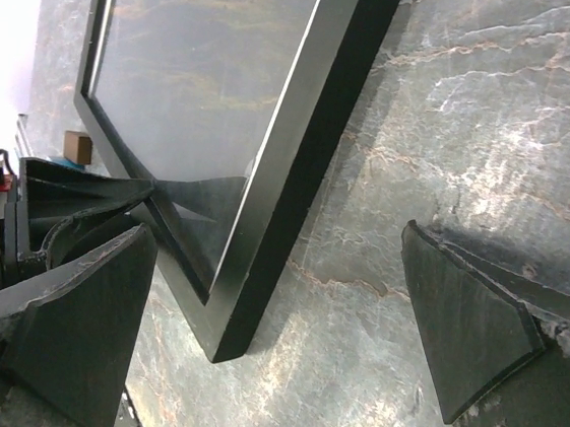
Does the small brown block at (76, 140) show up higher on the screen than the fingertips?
yes
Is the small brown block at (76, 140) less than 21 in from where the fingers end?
yes
